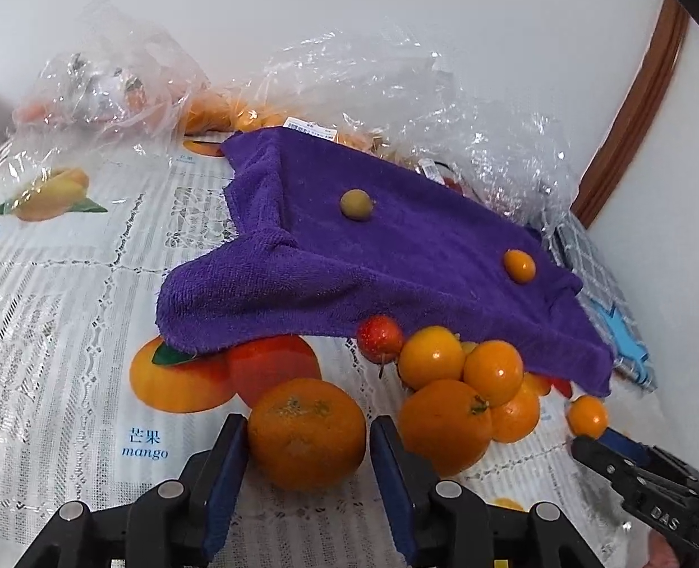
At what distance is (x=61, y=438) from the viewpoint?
7.8 cm

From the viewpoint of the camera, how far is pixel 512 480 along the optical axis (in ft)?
0.494

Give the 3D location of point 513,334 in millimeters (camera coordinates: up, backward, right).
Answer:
(-29, -201, 105)

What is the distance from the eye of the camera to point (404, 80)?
0.399 metres

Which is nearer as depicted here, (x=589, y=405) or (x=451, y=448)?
(x=451, y=448)

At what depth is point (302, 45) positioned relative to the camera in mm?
333

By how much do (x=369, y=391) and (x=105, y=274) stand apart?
14.2cm

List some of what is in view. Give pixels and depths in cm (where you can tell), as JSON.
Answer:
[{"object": "bumpy mandarin", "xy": [307, 434], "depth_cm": 9.5}, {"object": "small red fruit", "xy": [379, 338], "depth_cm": 16.3}, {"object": "purple towel", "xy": [401, 266], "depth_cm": 24.5}, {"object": "desk", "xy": [8, 340]}]

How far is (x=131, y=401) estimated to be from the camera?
101mm

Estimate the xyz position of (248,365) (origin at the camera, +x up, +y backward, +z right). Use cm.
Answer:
(-3.4, -13.7, -4.2)

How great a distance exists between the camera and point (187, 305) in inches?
4.97

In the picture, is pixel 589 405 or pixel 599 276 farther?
pixel 599 276

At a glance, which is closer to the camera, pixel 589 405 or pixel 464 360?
pixel 464 360

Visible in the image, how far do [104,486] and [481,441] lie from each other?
0.464 ft

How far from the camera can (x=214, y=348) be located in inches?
5.21

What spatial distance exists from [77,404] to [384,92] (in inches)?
17.54

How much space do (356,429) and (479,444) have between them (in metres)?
0.057

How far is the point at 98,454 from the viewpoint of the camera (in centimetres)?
8.2
